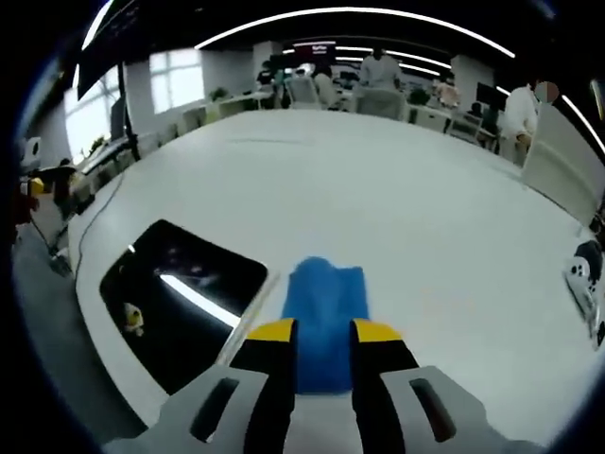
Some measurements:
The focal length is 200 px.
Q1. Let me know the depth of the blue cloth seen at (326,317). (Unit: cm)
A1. 13

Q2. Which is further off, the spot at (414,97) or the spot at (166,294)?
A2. spot at (414,97)

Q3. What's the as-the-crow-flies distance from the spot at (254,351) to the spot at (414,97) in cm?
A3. 339

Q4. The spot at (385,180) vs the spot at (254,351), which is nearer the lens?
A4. spot at (254,351)

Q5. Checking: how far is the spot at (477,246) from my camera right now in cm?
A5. 21

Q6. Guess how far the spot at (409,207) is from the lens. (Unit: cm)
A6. 27

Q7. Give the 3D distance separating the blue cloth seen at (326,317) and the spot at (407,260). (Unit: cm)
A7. 12

